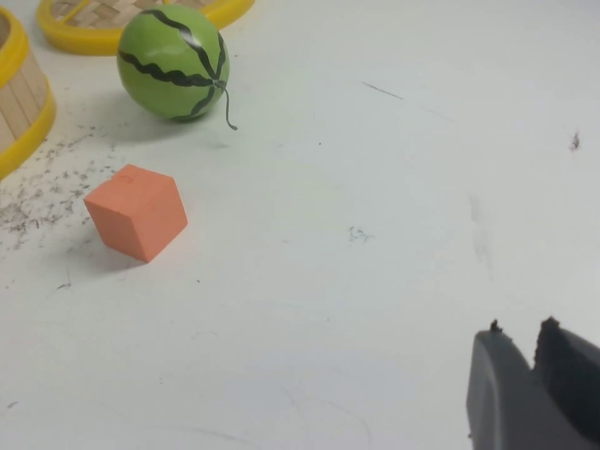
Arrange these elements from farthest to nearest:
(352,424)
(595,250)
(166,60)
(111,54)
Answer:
(111,54), (166,60), (595,250), (352,424)

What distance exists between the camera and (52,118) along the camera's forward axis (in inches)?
17.14

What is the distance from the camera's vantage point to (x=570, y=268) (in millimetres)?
280

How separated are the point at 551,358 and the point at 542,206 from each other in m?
0.237

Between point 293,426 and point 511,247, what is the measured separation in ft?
0.478

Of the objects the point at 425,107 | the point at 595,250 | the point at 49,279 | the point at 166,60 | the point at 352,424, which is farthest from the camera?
the point at 425,107

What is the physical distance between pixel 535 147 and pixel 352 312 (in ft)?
0.550

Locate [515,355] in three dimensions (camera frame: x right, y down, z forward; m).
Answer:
(0.037, 0.023, 0.098)

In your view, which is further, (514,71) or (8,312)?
(514,71)

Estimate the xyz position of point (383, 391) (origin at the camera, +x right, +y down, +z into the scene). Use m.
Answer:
(0.036, 0.072, 0.243)

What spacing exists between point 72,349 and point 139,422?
5.9 centimetres

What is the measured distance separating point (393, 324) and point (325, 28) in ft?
1.066

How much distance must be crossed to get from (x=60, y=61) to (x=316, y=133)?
10.73 inches

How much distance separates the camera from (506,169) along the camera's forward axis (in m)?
0.339

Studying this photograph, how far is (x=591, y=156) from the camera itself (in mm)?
339

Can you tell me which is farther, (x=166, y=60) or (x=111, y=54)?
(x=111, y=54)

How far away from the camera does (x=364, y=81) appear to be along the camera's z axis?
1.417 ft

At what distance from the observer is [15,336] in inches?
11.35

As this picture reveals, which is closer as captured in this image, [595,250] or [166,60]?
[595,250]

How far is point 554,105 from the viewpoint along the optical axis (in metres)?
0.382

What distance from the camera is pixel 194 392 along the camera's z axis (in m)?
0.253

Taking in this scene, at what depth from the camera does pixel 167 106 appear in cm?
38.8

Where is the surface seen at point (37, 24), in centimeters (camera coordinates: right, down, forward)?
(-26.8, -20.6, 58.5)
